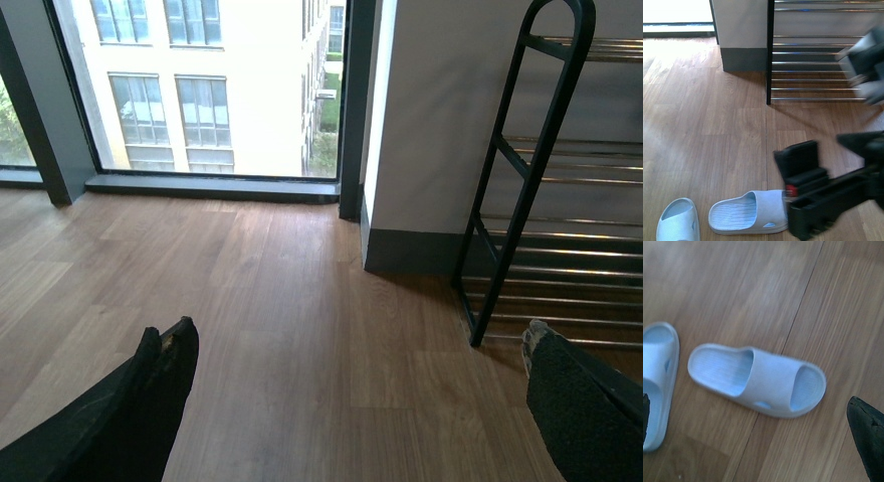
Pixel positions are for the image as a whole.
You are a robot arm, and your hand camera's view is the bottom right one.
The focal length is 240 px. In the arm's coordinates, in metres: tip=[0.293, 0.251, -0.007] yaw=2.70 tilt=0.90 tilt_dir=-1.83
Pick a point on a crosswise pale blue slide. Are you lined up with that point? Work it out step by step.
Crosswise pale blue slide: pixel (755, 381)
Going straight down, the gripper lands at: (776, 430)
Offset right in the picture ≈ -0.028 m
Offset up in the picture ≈ 0.074 m
Picture right, in the arm's axes = (cos(yaw), sin(yaw)) = (cos(2.70), sin(2.70)) = (-0.904, 0.427)
Picture up, in the arm's axes = (-sin(yaw), cos(yaw)) = (-0.427, -0.904)
Move = offset right × picture right + offset up × picture up = -0.028 × (-0.904, 0.427) + 0.074 × (-0.427, -0.904) = (-0.006, -0.079) m
Goal = tip + move = (0.293, 0.251) + (-0.006, -0.079) = (0.287, 0.172) m
Distance to move = √((-0.006)² + (-0.079)²) = 0.079 m
Lined up (within 0.02 m)? 0.079 ≥ 0.02, so no
